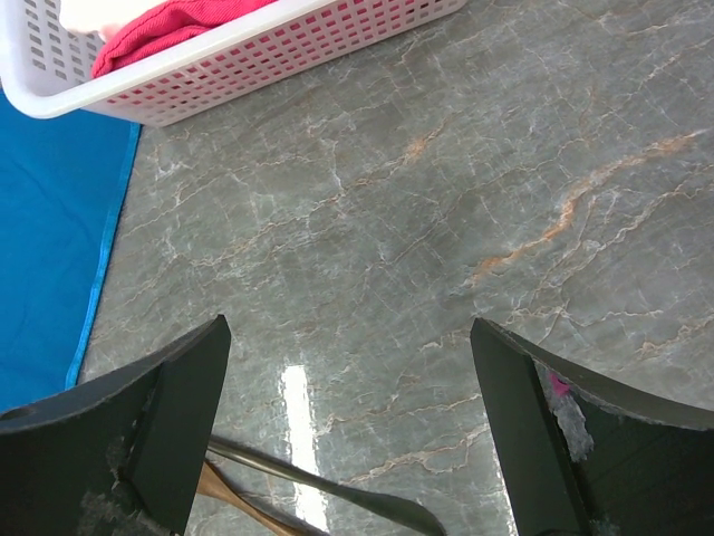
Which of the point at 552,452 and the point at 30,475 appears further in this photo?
the point at 552,452

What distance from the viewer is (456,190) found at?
30.8cm

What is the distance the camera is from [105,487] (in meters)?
0.077

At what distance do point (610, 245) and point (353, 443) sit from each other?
0.706 ft

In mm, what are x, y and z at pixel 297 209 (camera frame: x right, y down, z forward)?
(-44, -45, 333)

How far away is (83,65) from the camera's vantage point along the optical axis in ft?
1.067

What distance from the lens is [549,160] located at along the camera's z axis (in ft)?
0.972

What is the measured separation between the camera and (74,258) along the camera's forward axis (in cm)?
37.0

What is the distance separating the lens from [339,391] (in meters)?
0.305

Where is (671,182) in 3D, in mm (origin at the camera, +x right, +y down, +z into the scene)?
(203, -56, 277)

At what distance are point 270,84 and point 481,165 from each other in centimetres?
18.3

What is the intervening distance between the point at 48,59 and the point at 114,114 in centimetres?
5.3

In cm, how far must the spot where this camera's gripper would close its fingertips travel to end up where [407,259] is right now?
16.6

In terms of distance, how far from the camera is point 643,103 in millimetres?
288

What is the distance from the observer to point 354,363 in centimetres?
30.6

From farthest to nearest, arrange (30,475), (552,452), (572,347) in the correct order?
(572,347), (552,452), (30,475)

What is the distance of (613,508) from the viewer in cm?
7.1

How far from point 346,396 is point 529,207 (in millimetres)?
181

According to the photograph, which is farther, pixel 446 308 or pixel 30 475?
pixel 446 308

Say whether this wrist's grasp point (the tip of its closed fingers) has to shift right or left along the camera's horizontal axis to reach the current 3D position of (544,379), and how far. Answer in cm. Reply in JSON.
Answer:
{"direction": "right", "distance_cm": 4.3}

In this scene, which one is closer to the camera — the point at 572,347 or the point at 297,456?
the point at 572,347

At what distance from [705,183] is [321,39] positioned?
0.267 meters

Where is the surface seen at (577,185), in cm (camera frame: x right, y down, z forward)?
(14.9, -5.6, 29.0)

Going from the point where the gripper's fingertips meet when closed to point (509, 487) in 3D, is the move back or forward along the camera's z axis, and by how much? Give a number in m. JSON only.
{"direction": "back", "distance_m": 0.032}

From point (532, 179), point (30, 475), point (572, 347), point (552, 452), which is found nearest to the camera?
point (30, 475)

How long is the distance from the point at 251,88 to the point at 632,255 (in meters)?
0.300

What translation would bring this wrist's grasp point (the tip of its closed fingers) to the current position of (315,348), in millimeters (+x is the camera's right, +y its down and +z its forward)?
(-27, 36, 164)
